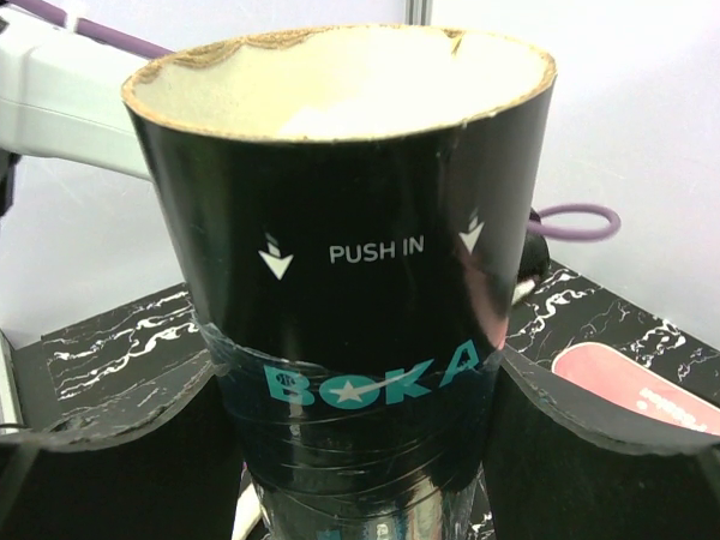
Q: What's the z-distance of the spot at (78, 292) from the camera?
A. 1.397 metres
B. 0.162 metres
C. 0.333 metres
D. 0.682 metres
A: D
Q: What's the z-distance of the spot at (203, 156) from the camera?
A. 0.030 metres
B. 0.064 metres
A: B
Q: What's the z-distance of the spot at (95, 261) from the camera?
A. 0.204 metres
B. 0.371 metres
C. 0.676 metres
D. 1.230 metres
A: C
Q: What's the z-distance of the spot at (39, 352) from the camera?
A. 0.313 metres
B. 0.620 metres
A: B
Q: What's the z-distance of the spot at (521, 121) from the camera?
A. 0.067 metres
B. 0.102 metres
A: A
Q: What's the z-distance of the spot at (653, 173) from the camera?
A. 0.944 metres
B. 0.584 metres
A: B
